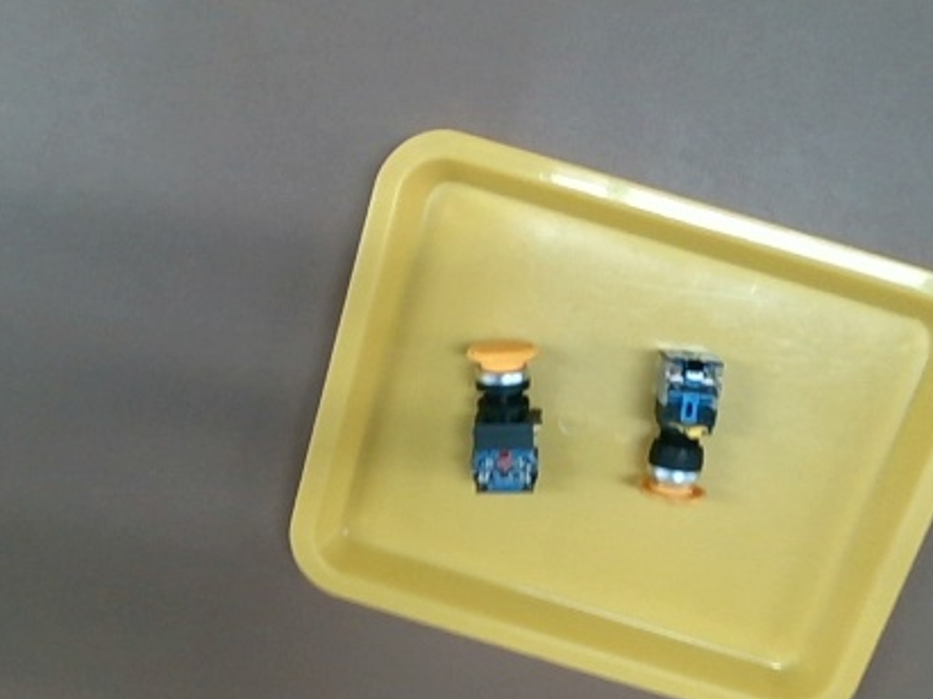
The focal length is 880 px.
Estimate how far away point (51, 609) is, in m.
0.558
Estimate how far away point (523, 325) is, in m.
0.490
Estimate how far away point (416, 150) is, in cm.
44.7
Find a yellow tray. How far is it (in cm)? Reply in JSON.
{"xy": [743, 602], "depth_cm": 51.3}
